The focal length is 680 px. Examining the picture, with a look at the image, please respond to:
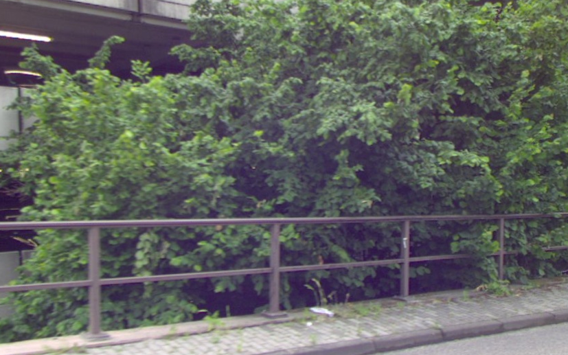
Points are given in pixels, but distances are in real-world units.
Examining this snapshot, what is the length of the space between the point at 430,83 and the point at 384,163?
2274mm

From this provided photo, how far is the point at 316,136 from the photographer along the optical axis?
29.2ft

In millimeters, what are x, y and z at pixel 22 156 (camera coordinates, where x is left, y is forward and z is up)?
(4218, 10856, 317)

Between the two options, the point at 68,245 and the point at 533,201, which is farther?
the point at 533,201

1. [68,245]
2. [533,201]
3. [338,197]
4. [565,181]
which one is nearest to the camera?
[68,245]

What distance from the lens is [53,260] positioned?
6.99 metres

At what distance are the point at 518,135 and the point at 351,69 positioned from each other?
3148mm

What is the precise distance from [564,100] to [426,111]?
3.08 m

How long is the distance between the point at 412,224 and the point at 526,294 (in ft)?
5.78

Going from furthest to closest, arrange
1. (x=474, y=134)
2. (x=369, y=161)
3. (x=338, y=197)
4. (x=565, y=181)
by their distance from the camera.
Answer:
(x=565, y=181)
(x=474, y=134)
(x=369, y=161)
(x=338, y=197)

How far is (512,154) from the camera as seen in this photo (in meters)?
9.83

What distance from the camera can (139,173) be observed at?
7131 millimetres

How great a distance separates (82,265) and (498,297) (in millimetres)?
5181

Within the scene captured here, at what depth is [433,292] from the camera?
876 centimetres

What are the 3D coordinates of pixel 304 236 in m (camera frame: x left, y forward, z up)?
(-0.25, 8.31, -0.69)

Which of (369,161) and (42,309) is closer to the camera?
(42,309)

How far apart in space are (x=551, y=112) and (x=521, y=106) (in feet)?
2.31

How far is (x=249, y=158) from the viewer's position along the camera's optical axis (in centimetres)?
945

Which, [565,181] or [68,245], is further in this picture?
[565,181]

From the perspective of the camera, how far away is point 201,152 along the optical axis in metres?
8.11

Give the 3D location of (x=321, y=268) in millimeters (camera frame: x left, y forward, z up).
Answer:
(-445, 8084, -1034)

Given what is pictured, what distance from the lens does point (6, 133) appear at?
11949 mm

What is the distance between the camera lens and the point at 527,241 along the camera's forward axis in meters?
10.2
